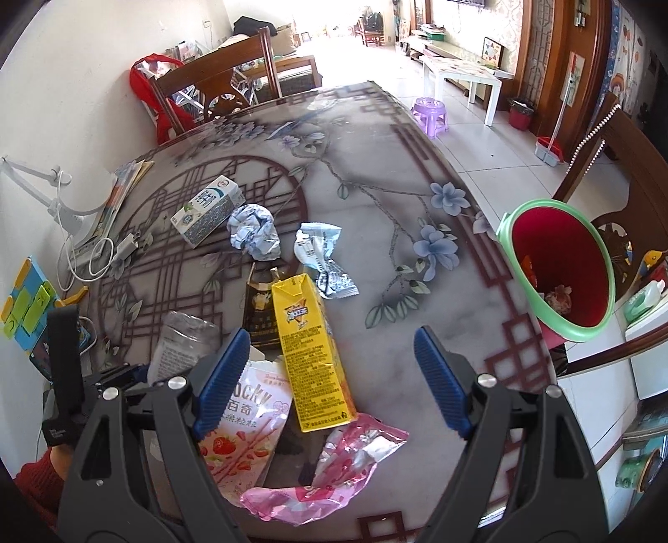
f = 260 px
- Let me know how far beyond pixel (213, 131) pixel (510, 95) sits along the viewing direction. [centimeters]
- 105.2 cm
- Ranking pixel (452, 178) and pixel (450, 328) by distance from the camera, which comes out farther?
- pixel (452, 178)
- Tell me how far into the scene pixel (388, 73) sits, measured from the camera. [centimeters]
- 241.6 cm
- Which of these two is further from the camera: pixel (136, 172), pixel (335, 272)?
- pixel (136, 172)
